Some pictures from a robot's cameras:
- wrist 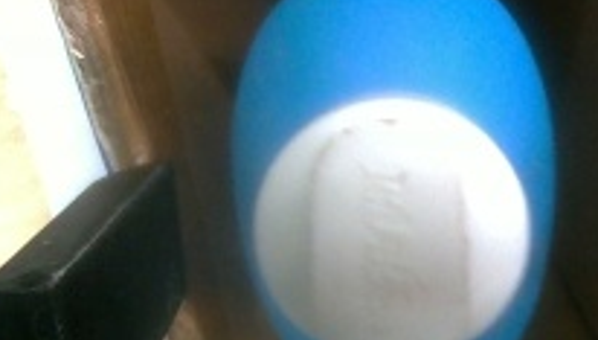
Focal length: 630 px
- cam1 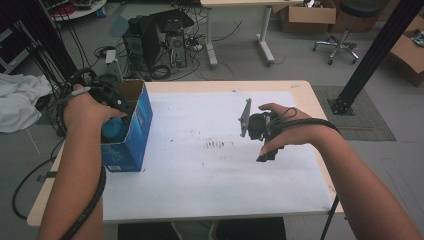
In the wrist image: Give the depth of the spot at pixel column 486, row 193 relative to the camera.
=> 0.072 m.
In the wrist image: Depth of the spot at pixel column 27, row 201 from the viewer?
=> 0.315 m.
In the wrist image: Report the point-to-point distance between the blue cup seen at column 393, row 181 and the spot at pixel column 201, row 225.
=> 0.069 m.
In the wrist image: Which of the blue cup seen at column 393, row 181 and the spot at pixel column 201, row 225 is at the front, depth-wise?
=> The blue cup seen at column 393, row 181.
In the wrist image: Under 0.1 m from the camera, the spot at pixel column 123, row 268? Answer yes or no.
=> Yes.
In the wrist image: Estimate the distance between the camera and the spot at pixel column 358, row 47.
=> 0.088 m.
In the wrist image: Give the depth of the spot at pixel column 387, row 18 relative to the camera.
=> 0.093 m.
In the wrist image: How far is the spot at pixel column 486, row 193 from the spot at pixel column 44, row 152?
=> 0.268 m.
